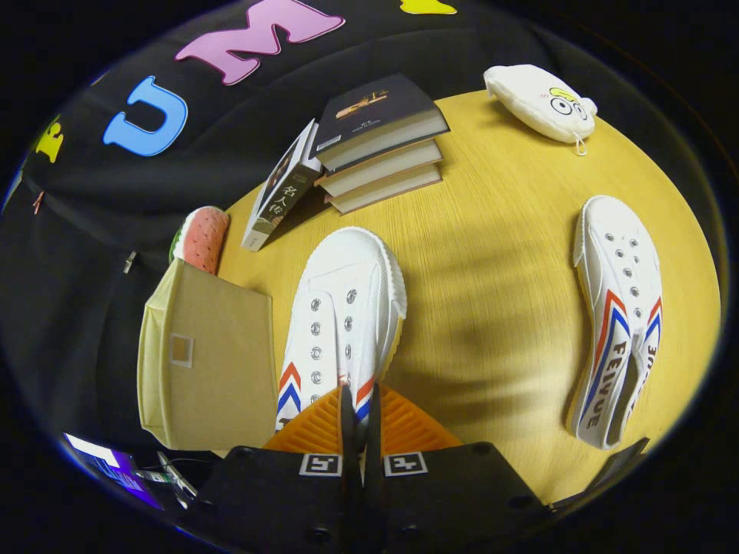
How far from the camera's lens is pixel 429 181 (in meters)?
0.33

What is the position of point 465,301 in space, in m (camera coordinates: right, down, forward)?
(0.098, 0.028, 0.245)

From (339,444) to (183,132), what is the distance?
0.93m

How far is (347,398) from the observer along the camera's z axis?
117 mm

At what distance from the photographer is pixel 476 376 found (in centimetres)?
20.7

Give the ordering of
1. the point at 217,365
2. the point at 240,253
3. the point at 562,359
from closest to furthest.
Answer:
the point at 562,359 < the point at 217,365 < the point at 240,253

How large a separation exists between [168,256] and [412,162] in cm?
124.8

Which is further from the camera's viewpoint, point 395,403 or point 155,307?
point 155,307

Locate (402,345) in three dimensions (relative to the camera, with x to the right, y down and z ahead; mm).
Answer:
(36, 84, 261)

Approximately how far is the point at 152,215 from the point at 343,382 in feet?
3.75

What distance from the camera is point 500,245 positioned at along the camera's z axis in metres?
0.25

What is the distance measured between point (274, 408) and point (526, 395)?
31.8 centimetres

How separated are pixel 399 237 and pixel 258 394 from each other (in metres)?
0.31

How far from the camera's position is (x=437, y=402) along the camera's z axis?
21.5cm

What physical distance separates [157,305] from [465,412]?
1.651ft

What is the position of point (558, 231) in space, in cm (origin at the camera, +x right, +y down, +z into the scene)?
(20.6, -5.9, 21.5)

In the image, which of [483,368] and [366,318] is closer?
[366,318]

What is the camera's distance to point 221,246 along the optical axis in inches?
25.35

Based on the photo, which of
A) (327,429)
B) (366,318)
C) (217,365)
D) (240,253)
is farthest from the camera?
(240,253)

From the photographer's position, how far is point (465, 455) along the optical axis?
0.06 meters

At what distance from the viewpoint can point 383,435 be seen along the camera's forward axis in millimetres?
84

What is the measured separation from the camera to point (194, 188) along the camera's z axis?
0.71 m

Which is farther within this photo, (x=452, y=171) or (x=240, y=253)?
(x=240, y=253)
